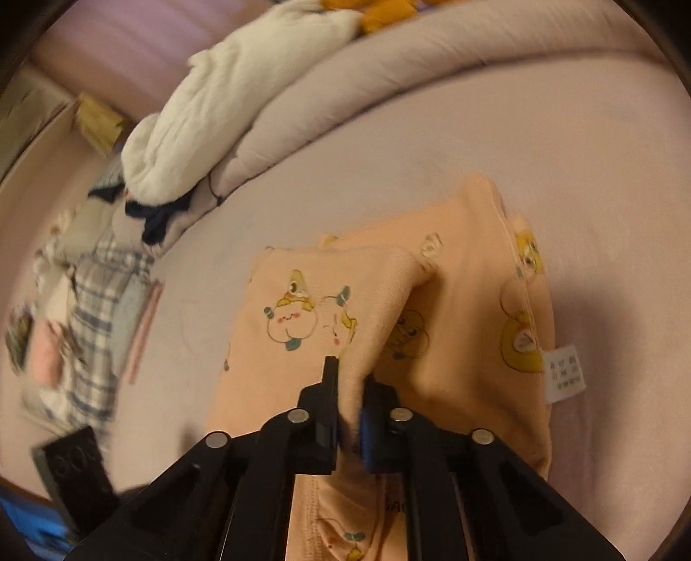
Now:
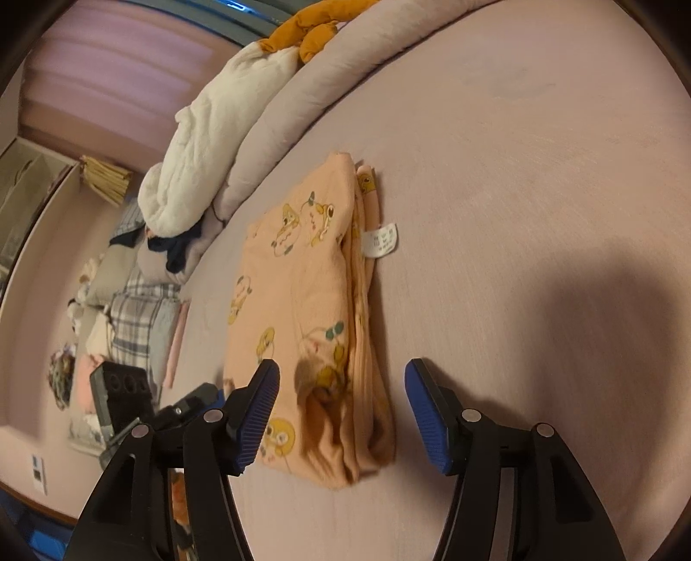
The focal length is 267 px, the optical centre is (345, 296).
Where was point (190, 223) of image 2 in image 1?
[178, 193]
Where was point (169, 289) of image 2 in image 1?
[141, 260]
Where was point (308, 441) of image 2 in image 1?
out of view
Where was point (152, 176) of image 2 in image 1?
[144, 128]
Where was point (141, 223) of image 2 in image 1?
[123, 180]
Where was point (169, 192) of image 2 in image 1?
[160, 151]
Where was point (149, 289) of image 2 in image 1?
[120, 255]
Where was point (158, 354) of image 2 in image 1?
[121, 343]
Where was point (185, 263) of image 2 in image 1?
[164, 236]
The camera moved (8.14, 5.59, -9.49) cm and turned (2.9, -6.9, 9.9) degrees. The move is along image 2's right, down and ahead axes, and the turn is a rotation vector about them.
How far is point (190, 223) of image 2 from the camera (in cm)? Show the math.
Match in image 1: (178, 193)
Lens distortion: too large to triangulate
Depth ≈ 56.7 cm
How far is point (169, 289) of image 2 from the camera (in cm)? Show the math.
Match in image 1: (141, 260)
Lens distortion: too large to triangulate
Depth ≈ 88.5 cm
